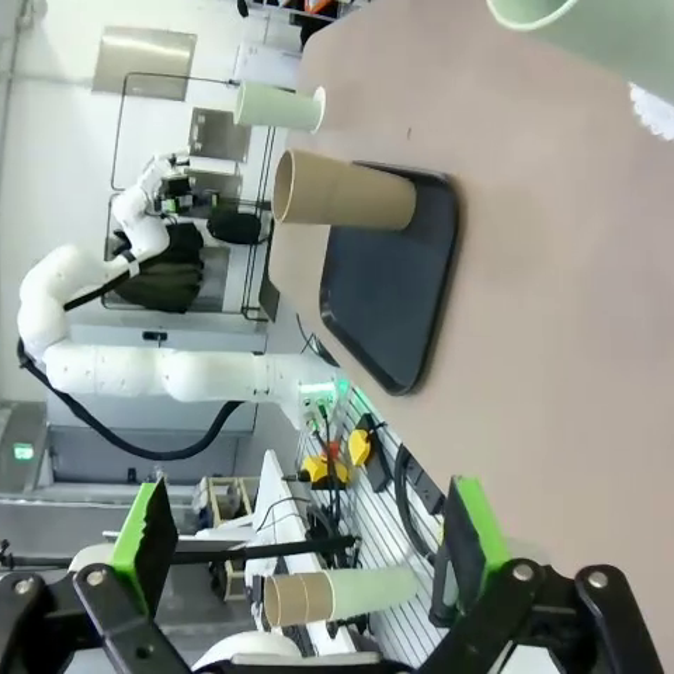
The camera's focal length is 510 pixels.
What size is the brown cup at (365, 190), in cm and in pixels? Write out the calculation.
Actual span ≈ 17.1 cm
Edges: (274, 185), (415, 194)
Span in the image = √((415 − 274)² + (194 − 185)²) = 141 px
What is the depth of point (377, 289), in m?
0.671
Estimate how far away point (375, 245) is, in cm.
68.3
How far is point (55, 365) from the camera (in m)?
0.975
